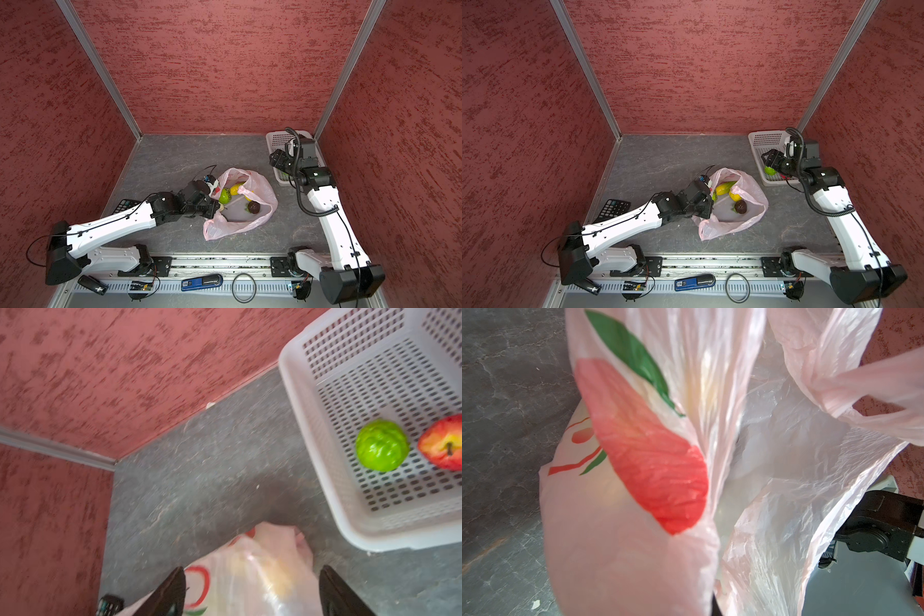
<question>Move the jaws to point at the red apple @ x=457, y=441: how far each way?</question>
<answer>Translate 260 mm to the right and 13 mm up.</answer>
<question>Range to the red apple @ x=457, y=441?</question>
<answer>231 mm or so.</answer>
